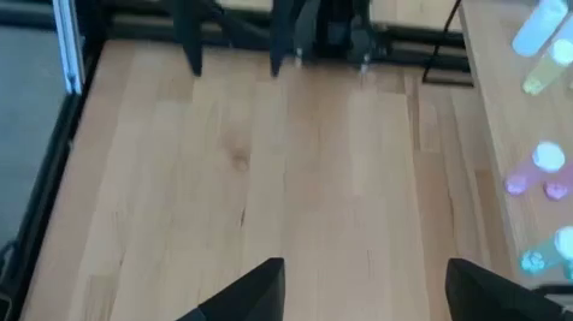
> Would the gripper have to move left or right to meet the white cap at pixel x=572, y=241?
right
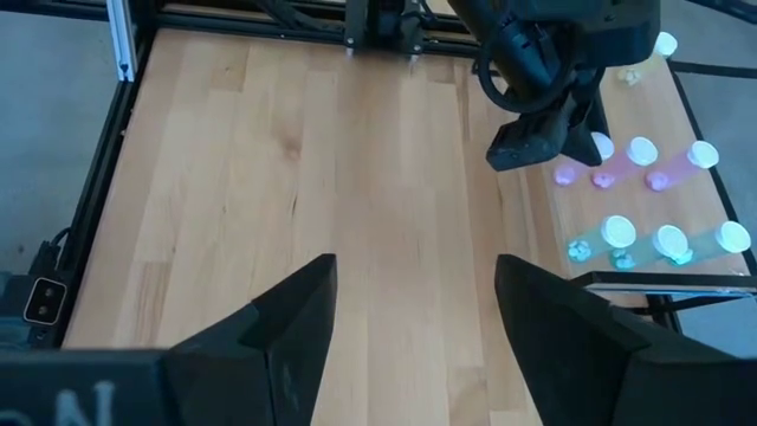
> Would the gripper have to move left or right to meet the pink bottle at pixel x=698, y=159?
right
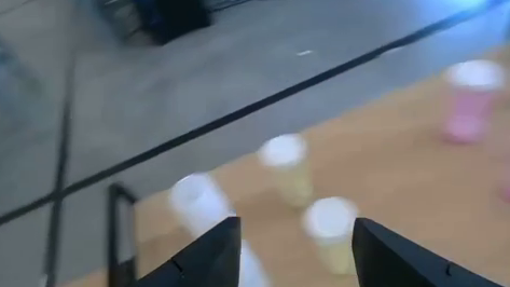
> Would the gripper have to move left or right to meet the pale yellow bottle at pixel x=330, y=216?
right
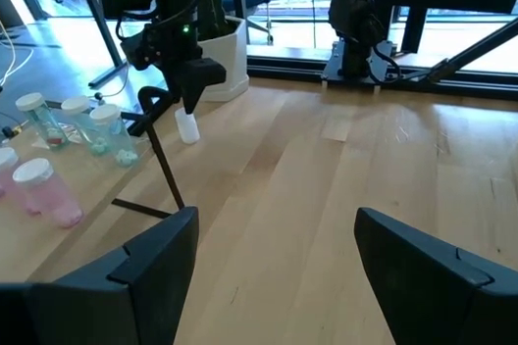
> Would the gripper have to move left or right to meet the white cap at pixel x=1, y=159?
left
